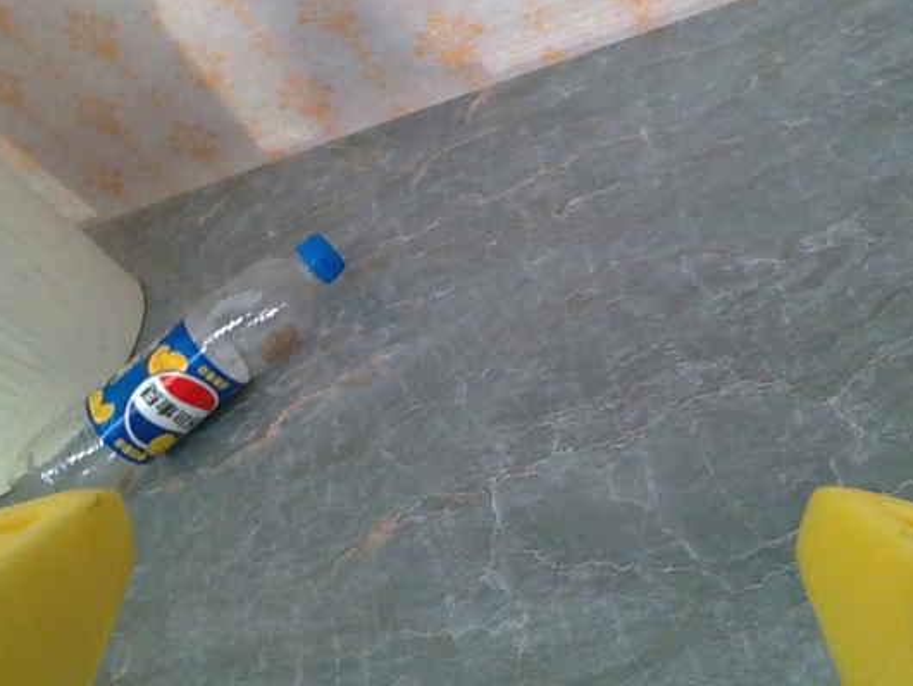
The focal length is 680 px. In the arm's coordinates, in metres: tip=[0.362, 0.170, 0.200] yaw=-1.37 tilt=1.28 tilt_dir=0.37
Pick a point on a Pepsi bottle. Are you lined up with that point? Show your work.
Pepsi bottle: pixel (250, 323)
Spot straight below the gripper: below the image
Error right in the image: about -0.218 m
Error up in the image: about 0.221 m
Image right, in the arm's axes = (cos(yaw), sin(yaw)) = (cos(-1.37), sin(-1.37)) = (0.199, -0.980)
Image up, in the arm's axes = (-sin(yaw), cos(yaw)) = (0.980, 0.199)
Move = error right * image right + error up * image up = -0.218 * (0.199, -0.980) + 0.221 * (0.980, 0.199) = (0.173, 0.258) m
Target = tip + move = (0.362, 0.170) + (0.173, 0.258) = (0.535, 0.428) m
Distance to move = sqrt(0.173^2 + 0.258^2) = 0.311 m
Lined up (within 0.02 m)? 0.311 >= 0.02, so no
